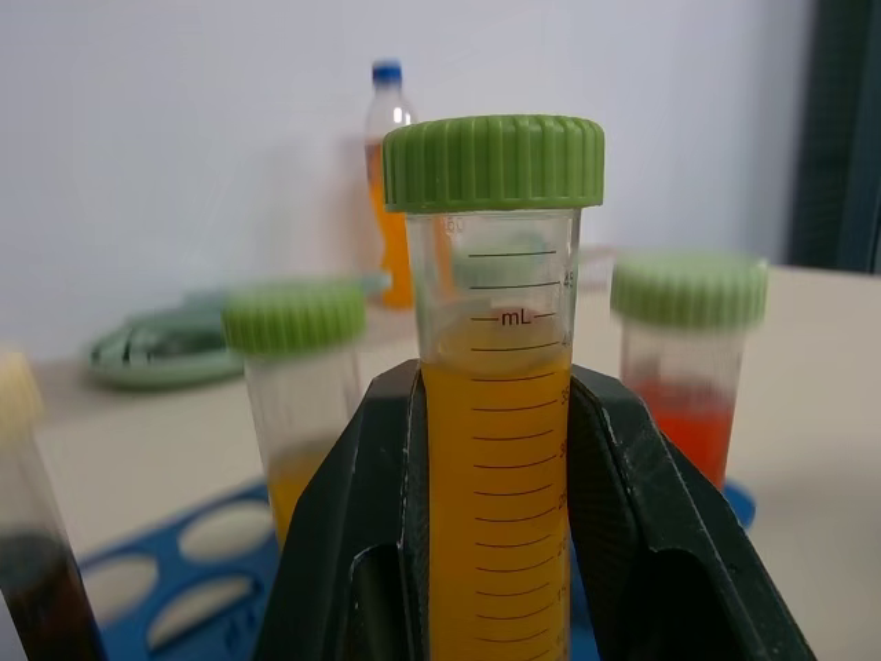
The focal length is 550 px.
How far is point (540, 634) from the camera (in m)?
0.094
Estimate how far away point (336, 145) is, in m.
0.610
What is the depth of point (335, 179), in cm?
61.6
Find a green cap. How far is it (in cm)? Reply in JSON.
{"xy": [493, 161], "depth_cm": 7.4}
